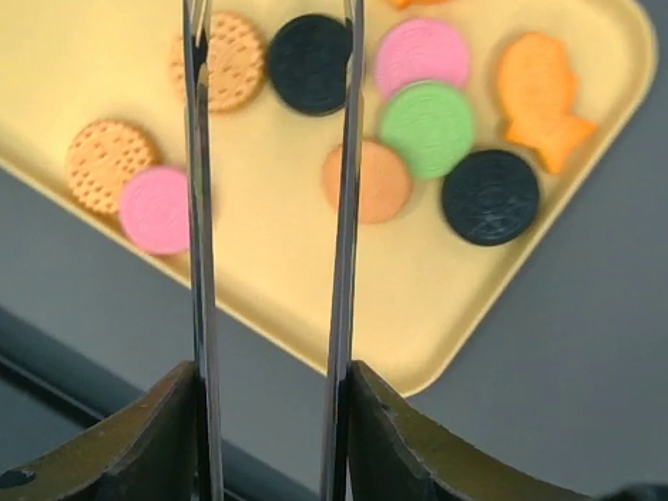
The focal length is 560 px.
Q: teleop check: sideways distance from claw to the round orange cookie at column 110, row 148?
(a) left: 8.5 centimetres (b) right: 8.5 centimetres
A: (a)
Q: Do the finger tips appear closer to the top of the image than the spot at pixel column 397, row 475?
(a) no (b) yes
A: (b)
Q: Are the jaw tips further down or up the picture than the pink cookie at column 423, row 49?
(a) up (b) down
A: (b)
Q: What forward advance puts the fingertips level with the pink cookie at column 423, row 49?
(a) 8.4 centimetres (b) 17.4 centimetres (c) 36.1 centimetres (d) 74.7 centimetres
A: (b)
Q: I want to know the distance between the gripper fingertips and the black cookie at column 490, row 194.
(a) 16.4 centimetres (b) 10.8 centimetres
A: (a)
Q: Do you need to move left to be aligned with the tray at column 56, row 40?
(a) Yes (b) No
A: (a)
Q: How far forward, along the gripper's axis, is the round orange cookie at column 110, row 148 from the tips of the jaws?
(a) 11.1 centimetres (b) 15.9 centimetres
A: (b)
